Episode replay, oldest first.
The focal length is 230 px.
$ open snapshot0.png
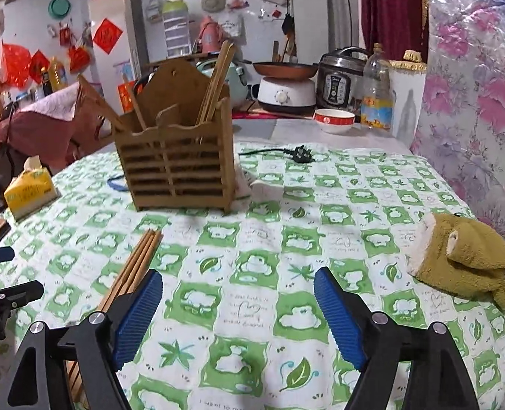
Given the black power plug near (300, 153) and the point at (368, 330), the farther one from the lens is the black power plug near (300, 153).
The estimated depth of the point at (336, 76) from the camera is 27 inches.
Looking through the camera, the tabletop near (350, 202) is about 12 inches away.
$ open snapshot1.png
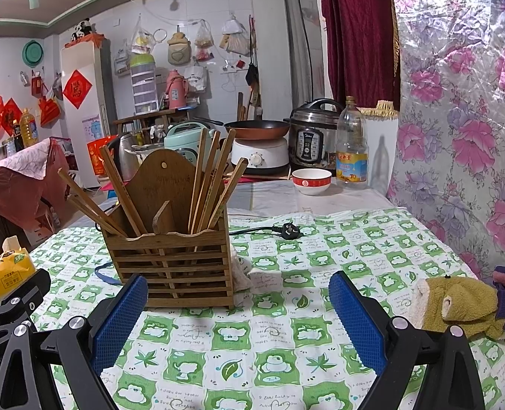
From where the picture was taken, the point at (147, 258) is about 9 inches away.
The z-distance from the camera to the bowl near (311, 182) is 25 inches.
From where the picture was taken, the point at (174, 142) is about 32 inches away.
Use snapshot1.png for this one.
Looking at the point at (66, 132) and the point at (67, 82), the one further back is the point at (66, 132).
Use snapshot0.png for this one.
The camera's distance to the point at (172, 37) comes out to 63 inches.
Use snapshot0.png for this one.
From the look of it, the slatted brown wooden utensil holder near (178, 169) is 11 inches from the camera.
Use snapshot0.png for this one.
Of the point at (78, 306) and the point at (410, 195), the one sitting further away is the point at (410, 195).
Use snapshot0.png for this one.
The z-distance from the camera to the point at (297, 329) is 6 inches.
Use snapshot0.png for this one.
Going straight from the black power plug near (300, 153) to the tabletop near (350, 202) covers 6 inches.
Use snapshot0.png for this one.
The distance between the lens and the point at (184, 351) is 6 inches.
